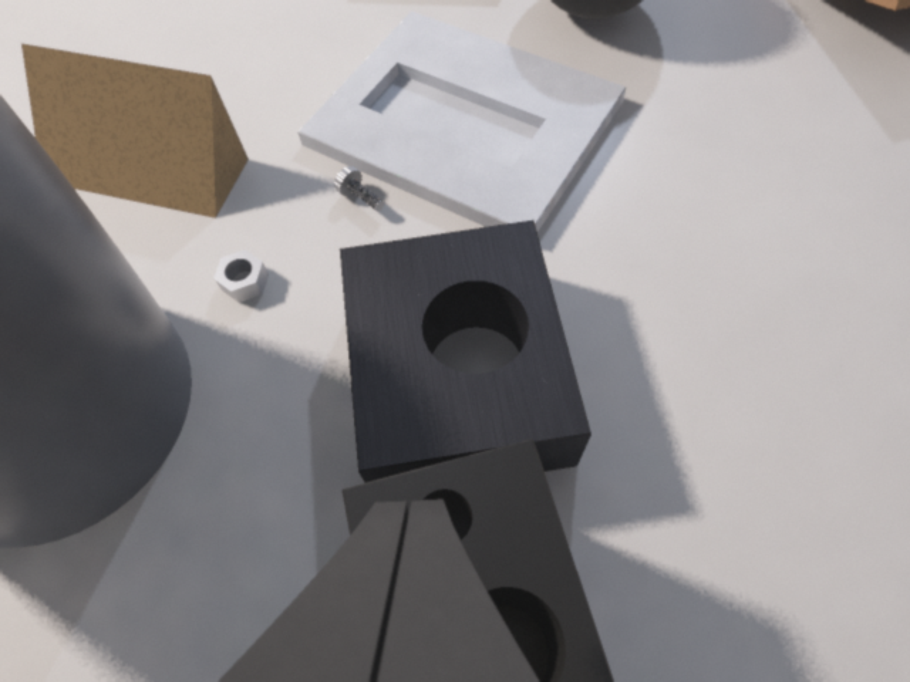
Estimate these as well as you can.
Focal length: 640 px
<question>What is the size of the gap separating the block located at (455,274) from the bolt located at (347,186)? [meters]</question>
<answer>~0.03 m</answer>
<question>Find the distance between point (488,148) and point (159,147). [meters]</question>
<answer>~0.13 m</answer>
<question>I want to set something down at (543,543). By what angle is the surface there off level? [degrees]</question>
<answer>~0 degrees</answer>
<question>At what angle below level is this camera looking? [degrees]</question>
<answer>~62 degrees</answer>
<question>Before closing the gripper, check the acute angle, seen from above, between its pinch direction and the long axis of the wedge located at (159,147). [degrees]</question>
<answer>~17 degrees</answer>
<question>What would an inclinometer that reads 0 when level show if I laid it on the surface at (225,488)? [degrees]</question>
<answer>~0 degrees</answer>
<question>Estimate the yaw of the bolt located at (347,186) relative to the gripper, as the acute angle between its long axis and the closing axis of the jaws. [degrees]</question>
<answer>~46 degrees</answer>
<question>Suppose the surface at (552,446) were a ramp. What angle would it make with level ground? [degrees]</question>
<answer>~89 degrees</answer>
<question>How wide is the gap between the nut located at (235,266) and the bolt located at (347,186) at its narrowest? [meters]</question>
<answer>~0.04 m</answer>
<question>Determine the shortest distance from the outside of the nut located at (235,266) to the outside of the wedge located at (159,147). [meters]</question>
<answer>~0.03 m</answer>
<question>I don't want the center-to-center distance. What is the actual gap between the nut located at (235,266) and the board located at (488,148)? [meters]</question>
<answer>~0.06 m</answer>
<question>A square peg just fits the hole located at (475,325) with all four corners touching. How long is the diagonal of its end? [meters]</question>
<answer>~0.03 m</answer>
